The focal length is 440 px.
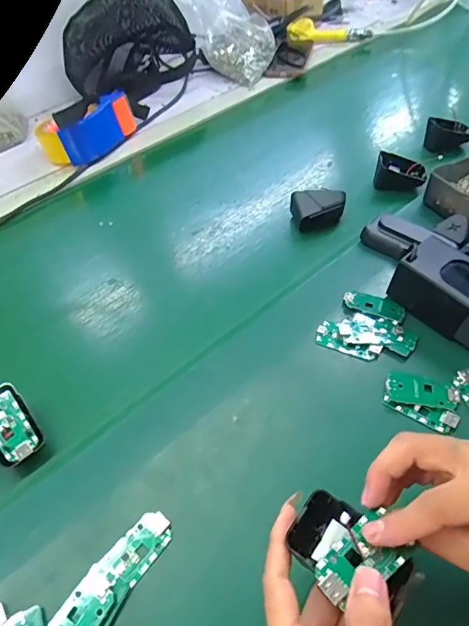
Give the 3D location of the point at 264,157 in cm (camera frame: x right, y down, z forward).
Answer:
(4.8, -24.5, 70.0)

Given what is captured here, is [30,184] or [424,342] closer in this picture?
[424,342]

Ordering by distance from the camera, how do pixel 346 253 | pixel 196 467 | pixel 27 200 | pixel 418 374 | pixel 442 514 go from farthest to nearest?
1. pixel 27 200
2. pixel 346 253
3. pixel 418 374
4. pixel 196 467
5. pixel 442 514

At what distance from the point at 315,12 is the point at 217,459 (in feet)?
3.500

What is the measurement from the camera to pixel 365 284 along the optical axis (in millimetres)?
511

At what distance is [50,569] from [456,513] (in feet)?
0.957

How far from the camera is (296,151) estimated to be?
713mm

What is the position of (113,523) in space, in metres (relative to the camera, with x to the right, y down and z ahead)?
(-0.097, 0.168, 0.355)

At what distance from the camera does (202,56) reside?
0.950 m

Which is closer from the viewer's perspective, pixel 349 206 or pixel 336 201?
pixel 336 201

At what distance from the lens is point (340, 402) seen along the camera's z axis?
41.1 centimetres

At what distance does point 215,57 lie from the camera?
90.1 centimetres

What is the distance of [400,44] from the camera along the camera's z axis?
97.9cm

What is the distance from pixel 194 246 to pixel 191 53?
0.521 meters

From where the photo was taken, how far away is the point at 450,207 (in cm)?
54.3

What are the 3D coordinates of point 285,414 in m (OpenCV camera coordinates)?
(0.046, 0.092, 0.405)

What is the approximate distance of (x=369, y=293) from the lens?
1.639ft

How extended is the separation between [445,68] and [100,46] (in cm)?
81.1

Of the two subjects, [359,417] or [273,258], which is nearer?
[359,417]

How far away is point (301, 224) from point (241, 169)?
18.5 cm

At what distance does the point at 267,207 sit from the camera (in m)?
0.616

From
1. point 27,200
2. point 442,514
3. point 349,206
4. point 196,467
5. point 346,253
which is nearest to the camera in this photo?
point 442,514

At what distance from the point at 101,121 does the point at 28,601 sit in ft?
2.127
